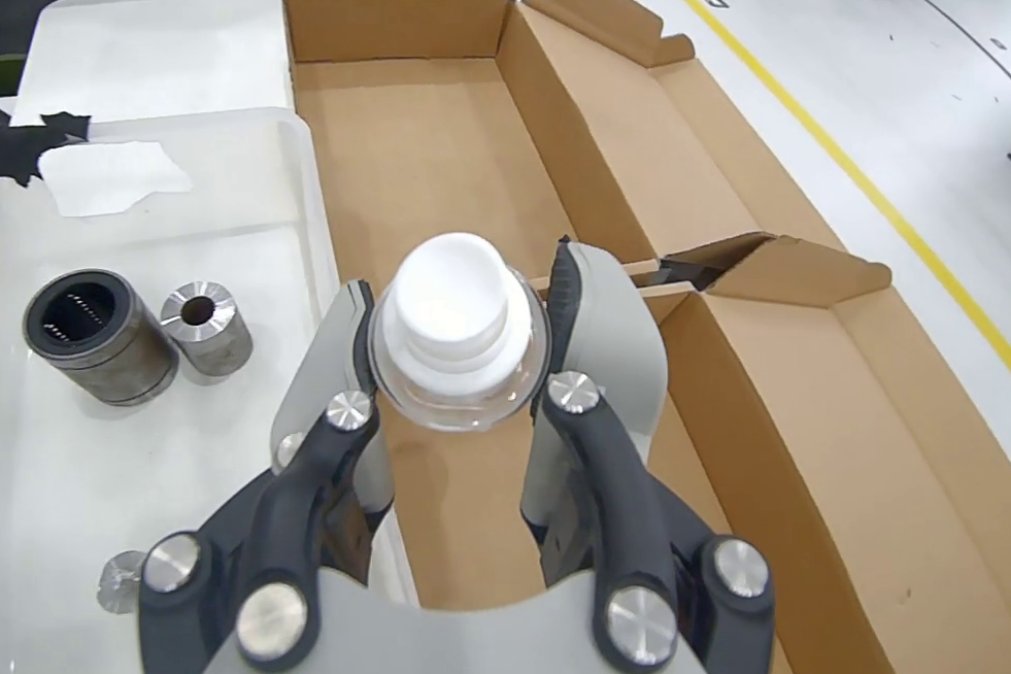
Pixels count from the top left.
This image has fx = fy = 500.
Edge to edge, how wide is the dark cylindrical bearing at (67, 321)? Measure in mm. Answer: 54 mm.
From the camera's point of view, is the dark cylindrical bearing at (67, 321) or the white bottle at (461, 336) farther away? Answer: The dark cylindrical bearing.
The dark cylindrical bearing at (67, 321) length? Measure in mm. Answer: 82 mm.
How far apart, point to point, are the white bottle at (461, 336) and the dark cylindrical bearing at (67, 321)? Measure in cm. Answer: 27.6 cm.
